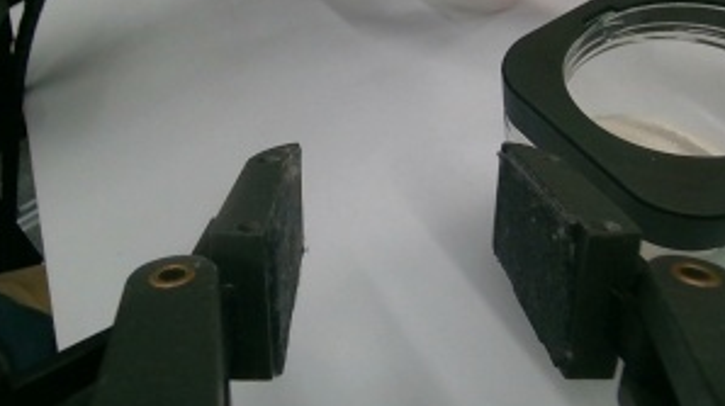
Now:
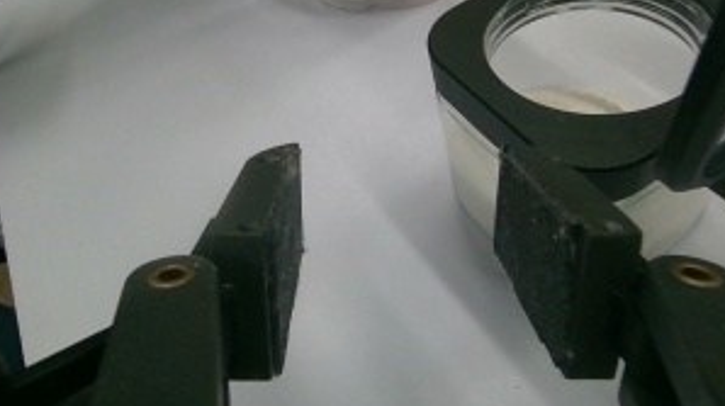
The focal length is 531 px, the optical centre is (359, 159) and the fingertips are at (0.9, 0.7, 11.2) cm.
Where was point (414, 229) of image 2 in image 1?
[464, 255]
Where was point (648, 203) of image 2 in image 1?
out of view
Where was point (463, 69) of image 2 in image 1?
[533, 91]
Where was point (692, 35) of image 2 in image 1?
out of view
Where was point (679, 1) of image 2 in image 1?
out of view
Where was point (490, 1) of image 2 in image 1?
[569, 26]
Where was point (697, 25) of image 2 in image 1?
out of view
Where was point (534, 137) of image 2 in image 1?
[611, 169]
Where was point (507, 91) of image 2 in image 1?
[581, 117]
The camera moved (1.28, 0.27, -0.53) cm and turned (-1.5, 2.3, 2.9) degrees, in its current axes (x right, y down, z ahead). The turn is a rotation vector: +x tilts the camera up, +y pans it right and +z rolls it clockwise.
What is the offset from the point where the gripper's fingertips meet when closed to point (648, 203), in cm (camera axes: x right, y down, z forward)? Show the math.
Match in image 1: out of view, so can't triangulate
Estimated depth: about 13.4 cm
Right of the camera = (x - centre x) * depth / focal length = (648 - 359) * 13.4 / 531 = 7.3 cm
Down from the camera = (y - centre y) * depth / focal length = (203 - 159) * 13.4 / 531 = 1.1 cm
From the fingertips = (right, down, depth) - fingertips = (7.3, 1.1, 13.4) - (0.9, 0.7, 11.2) = (6.4, 0.4, 2.2) cm
Between the fingers? no
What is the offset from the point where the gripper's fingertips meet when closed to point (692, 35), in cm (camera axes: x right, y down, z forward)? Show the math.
Match in image 1: out of view, so can't triangulate
Estimated depth: about 14.2 cm
Right of the camera = (x - centre x) * depth / focal length = (692 - 359) * 14.2 / 531 = 8.9 cm
Down from the camera = (y - centre y) * depth / focal length = (35 - 159) * 14.2 / 531 = -3.3 cm
From the fingertips = (right, down, depth) - fingertips = (8.9, -3.3, 14.2) - (0.9, 0.7, 11.2) = (8.0, -4.0, 3.0) cm
Between the fingers? no
